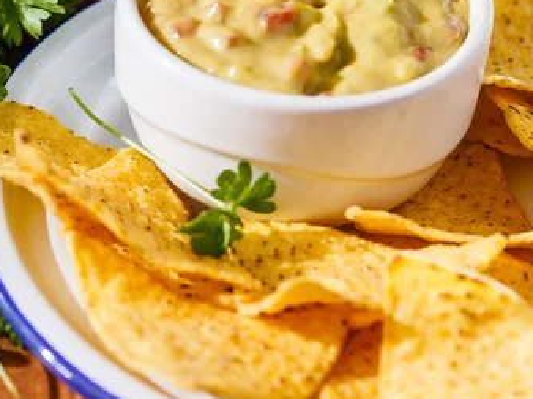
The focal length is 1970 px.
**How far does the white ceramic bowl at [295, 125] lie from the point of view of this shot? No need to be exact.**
Approx. 43 cm

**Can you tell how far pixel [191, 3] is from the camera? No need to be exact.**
Approx. 45 cm

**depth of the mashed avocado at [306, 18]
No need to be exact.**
Approx. 44 cm

